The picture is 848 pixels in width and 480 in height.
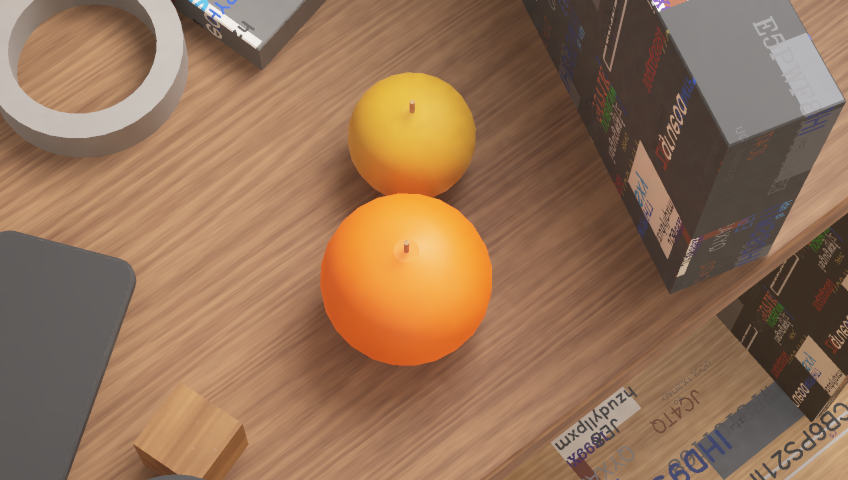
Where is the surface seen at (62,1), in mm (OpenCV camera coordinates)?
(-190, -126, 962)

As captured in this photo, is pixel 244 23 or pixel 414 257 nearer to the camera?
pixel 414 257

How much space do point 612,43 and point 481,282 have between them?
4.99 inches

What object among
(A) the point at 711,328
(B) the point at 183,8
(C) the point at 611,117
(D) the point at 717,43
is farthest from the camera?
(A) the point at 711,328

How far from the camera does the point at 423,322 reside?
84.0 cm

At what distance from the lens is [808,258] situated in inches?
58.49

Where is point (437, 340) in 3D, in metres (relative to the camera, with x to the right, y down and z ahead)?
(0.006, 0.047, 0.848)

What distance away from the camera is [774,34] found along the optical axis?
2.522 ft

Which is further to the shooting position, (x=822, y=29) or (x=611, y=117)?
(x=822, y=29)

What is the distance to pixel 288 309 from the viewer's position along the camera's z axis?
90.9 cm

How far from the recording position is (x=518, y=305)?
0.912m

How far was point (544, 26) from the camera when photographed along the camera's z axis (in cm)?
95.1

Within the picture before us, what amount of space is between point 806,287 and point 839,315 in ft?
0.126

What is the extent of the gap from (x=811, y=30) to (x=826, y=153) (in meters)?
0.072

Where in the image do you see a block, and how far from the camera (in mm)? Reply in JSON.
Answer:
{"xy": [191, 437], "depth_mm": 847}

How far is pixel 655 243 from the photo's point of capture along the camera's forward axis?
90.4 centimetres

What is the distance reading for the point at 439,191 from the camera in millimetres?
905

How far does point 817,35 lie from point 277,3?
0.286m
